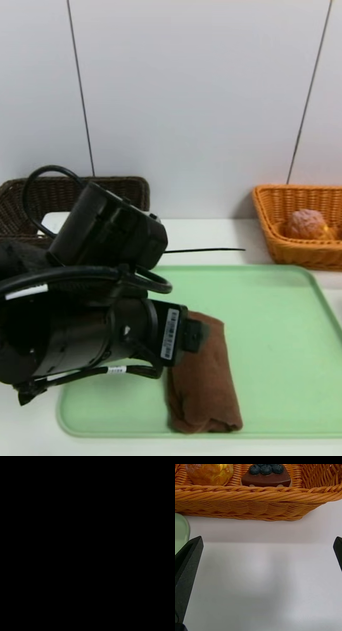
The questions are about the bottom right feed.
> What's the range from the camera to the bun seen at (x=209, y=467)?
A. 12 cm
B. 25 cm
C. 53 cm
B. 25 cm
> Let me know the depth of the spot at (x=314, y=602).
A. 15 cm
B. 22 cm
B. 22 cm
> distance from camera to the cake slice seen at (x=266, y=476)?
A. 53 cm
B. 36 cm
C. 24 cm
C. 24 cm
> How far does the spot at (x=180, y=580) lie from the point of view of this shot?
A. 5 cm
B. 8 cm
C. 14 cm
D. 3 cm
B. 8 cm
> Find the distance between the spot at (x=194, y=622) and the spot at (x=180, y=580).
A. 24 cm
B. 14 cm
B. 14 cm
